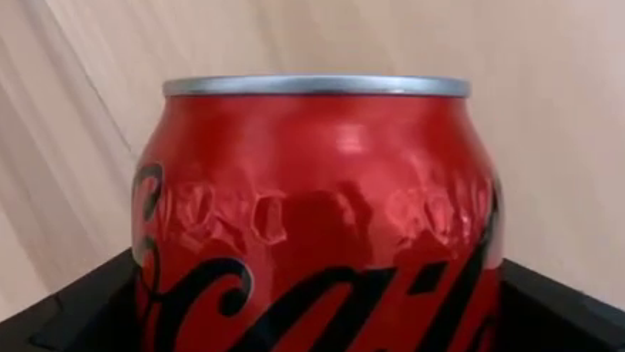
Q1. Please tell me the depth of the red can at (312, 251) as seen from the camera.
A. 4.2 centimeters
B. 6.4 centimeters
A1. B.

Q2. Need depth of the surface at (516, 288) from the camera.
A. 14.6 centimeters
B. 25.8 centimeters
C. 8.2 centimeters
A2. C.

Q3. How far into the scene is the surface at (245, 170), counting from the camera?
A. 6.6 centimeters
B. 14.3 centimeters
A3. A.

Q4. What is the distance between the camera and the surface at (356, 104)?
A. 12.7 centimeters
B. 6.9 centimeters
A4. B.

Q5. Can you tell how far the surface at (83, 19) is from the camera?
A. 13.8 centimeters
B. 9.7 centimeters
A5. A.

